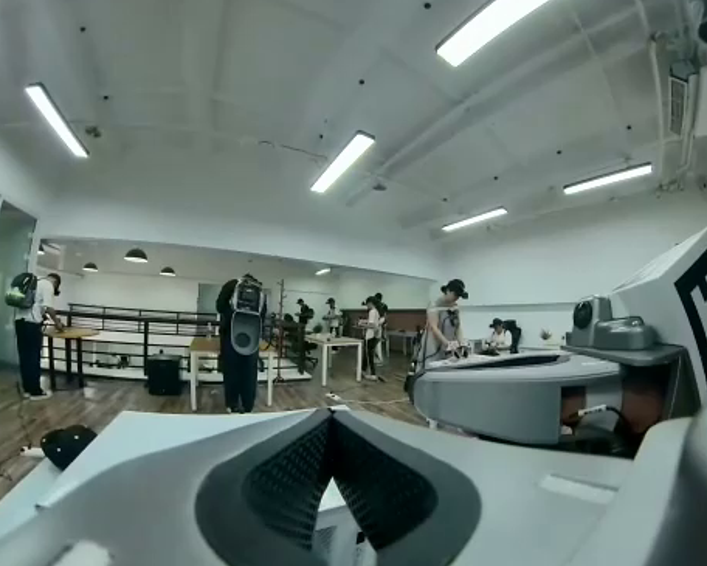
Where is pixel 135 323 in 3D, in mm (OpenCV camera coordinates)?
(-3581, 630, 2904)

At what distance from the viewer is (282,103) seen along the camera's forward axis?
2317 millimetres

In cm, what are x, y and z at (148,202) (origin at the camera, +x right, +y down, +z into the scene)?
(-305.3, -127.4, 269.4)

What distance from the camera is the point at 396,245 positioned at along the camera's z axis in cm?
511.7

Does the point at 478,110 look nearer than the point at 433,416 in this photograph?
No

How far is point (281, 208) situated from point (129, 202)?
245.6 cm

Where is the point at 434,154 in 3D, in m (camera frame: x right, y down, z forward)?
(1.173, -1.831, 3.069)

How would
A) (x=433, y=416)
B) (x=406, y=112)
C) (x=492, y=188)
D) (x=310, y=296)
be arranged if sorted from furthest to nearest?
(x=310, y=296) > (x=492, y=188) > (x=406, y=112) > (x=433, y=416)

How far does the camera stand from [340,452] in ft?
0.298

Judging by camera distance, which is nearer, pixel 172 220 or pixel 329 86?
pixel 329 86

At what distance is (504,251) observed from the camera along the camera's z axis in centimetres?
445.6

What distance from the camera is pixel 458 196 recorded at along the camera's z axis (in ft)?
13.197

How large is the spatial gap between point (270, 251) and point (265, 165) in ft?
4.705

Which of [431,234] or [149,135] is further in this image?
[431,234]

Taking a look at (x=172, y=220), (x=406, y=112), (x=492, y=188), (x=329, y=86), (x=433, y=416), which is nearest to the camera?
(x=433, y=416)

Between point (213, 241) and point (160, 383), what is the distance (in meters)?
2.207

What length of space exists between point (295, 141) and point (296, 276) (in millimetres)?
2712

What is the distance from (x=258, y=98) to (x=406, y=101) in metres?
1.694

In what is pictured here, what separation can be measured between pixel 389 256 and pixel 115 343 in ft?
17.287

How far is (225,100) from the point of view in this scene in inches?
84.19

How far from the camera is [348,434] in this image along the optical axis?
0.285 feet

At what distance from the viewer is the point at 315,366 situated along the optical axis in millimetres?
4541

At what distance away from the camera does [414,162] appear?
313.7cm
